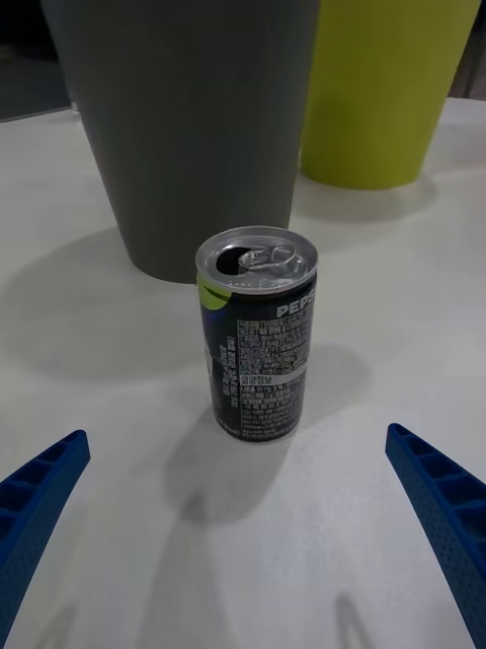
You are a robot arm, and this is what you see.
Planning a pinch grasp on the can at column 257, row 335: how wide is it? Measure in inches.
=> 2 inches.
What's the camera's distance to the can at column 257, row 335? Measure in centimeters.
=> 17 centimeters.
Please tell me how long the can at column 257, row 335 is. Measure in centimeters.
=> 11 centimeters.
